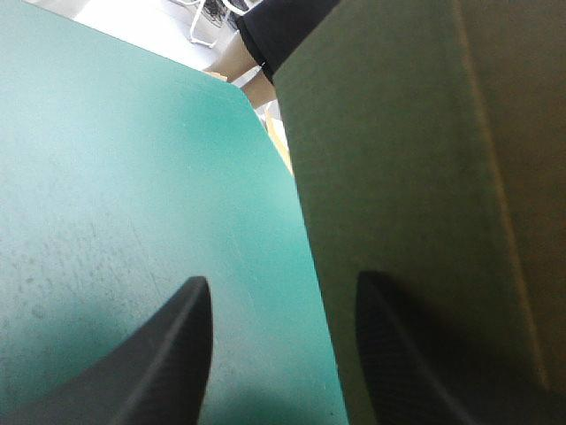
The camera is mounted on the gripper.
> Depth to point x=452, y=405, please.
0.061 m.
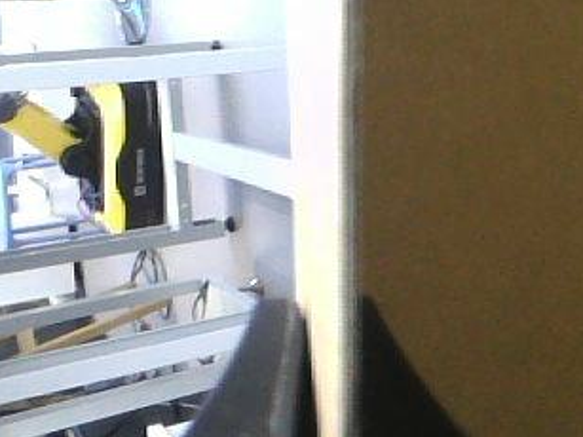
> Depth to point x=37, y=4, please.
3.608 m.
